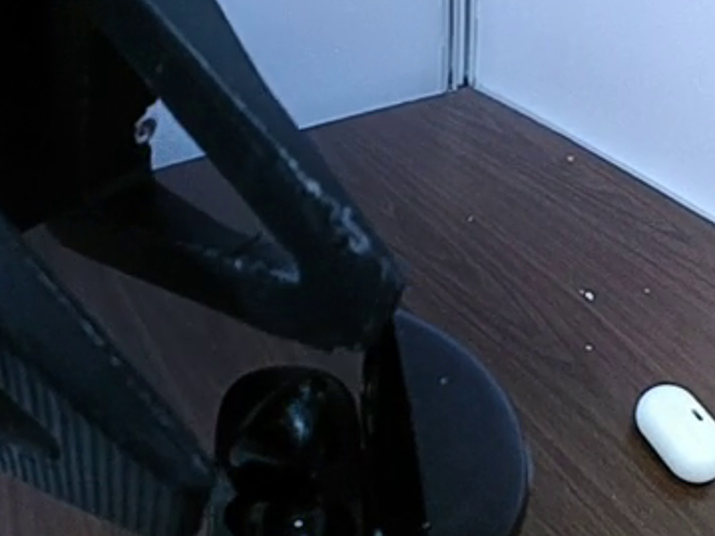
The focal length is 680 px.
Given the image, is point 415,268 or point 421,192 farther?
point 421,192

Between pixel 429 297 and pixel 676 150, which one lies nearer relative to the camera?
pixel 429 297

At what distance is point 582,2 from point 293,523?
0.68 m

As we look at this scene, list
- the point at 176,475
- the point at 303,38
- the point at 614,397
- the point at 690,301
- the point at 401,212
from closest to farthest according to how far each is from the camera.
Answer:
the point at 176,475 < the point at 614,397 < the point at 690,301 < the point at 401,212 < the point at 303,38

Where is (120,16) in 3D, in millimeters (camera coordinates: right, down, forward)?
(-31, -33, 82)

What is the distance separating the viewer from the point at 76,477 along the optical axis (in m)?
0.07

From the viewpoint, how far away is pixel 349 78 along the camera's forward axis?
776 millimetres

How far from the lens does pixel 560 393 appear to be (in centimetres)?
39.7

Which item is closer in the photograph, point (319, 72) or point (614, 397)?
point (614, 397)

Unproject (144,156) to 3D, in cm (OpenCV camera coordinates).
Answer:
(-3.9, -2.0, 11.7)

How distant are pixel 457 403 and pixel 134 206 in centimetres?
6.6

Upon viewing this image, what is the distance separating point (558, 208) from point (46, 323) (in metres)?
0.55

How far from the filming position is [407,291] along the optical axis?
1.571 ft

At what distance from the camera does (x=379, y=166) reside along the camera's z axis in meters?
0.63

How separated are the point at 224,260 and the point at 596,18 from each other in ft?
2.08

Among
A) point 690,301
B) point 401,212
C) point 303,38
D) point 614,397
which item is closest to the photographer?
point 614,397

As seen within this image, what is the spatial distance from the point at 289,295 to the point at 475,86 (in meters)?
0.81

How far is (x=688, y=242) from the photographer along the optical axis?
1.716ft

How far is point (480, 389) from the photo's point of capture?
82mm

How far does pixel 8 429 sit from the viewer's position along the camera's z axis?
7.1cm

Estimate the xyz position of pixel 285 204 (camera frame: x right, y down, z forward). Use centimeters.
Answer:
(-0.8, -0.7, 7.9)

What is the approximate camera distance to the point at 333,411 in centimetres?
8.6

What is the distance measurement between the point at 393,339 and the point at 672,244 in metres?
0.51
